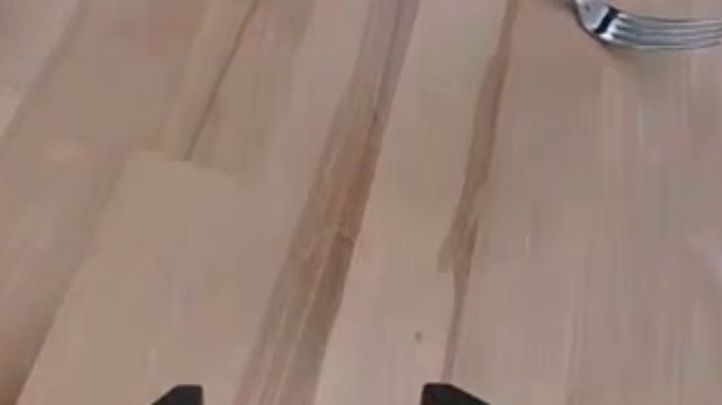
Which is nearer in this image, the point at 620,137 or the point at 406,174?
the point at 406,174

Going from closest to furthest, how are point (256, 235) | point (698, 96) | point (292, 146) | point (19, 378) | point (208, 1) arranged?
point (19, 378), point (256, 235), point (292, 146), point (208, 1), point (698, 96)

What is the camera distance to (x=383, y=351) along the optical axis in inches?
10.81

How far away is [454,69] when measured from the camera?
0.359 meters

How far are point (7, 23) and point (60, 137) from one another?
5.9 centimetres

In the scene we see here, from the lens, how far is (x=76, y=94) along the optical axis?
287mm

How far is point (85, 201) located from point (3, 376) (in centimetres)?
7.2

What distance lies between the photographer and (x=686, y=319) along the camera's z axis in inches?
12.88

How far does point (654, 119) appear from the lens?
38.2cm

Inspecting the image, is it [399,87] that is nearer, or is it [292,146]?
[292,146]

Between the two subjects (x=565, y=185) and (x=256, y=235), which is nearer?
(x=256, y=235)

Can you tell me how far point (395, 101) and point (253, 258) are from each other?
0.341ft

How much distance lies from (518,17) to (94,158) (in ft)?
0.726

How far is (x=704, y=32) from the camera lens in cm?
42.4

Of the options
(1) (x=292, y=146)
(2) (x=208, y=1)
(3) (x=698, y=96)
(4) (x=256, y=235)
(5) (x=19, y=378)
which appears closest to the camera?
(5) (x=19, y=378)

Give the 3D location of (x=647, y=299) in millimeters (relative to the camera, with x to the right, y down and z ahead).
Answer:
(117, 41, 326)

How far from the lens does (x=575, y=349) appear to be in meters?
0.302

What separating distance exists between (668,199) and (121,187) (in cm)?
24.1

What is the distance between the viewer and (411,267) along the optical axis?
0.297 m

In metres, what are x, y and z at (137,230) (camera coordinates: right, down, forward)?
(-0.082, 0.010, 0.267)

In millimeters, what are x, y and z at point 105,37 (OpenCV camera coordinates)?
(-106, -69, 306)

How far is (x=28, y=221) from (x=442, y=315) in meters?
0.159

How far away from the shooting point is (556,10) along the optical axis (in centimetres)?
40.1
